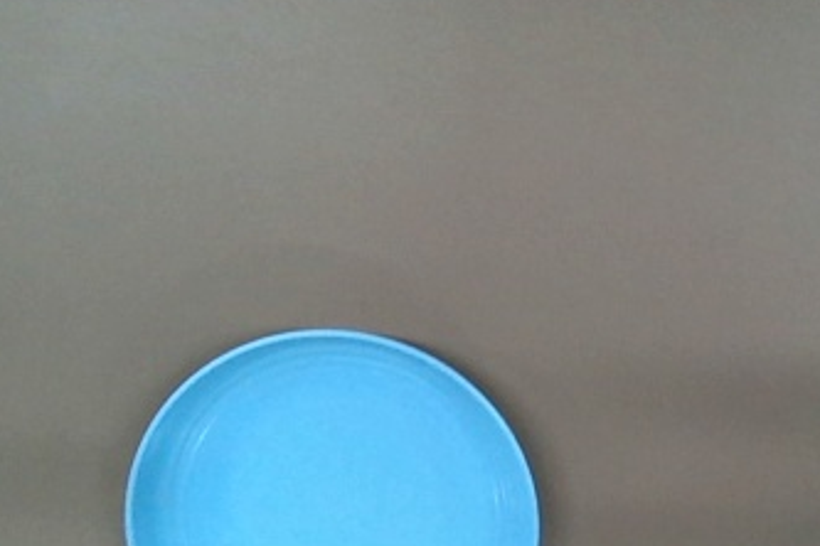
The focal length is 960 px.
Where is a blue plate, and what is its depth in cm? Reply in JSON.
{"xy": [333, 515], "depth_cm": 48.1}
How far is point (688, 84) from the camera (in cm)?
44.3
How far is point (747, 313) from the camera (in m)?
0.467
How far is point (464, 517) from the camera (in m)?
0.481
